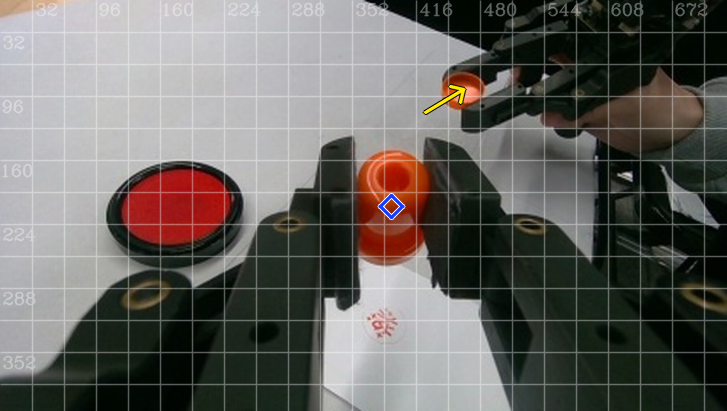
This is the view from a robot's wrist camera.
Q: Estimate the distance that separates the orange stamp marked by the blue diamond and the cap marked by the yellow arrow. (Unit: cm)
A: approx 16.5 cm
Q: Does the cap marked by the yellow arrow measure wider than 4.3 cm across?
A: no
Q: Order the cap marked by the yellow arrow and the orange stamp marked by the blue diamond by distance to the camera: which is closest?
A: The orange stamp is the nearer one.
